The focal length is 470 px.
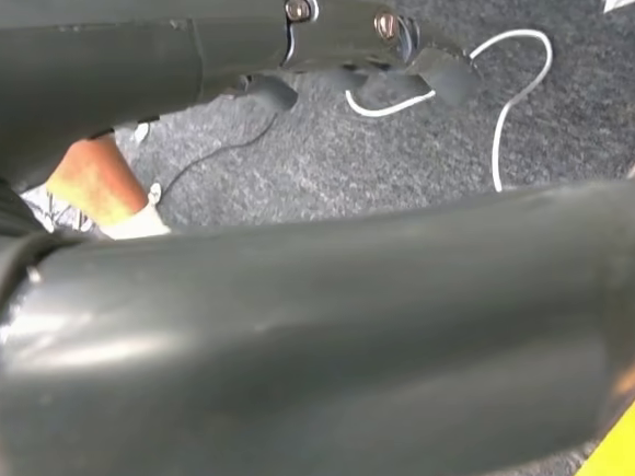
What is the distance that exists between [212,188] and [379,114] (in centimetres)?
37.9

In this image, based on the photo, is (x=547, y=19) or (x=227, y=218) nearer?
(x=547, y=19)

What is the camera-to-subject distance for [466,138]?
65.6cm

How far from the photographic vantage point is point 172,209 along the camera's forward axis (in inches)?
40.07

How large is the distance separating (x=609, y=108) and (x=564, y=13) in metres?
0.159

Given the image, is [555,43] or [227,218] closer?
[555,43]

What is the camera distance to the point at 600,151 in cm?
54.1

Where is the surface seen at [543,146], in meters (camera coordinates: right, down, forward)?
(0.290, -0.118, 0.584)

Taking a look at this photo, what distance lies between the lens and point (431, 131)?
2.271ft

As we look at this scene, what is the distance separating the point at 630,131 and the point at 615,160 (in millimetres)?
37

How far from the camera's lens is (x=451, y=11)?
0.716 metres

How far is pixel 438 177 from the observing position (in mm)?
669

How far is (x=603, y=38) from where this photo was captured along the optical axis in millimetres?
568

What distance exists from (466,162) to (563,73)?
16.5 centimetres

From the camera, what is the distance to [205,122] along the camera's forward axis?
1023 mm

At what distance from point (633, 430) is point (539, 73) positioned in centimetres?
44.7

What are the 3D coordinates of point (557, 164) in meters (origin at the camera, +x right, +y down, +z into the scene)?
(0.301, -0.092, 0.568)

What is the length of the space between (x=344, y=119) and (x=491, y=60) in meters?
0.252

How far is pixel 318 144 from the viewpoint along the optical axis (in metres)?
0.819

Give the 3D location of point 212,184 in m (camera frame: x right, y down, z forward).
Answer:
(-0.206, -0.107, 0.958)
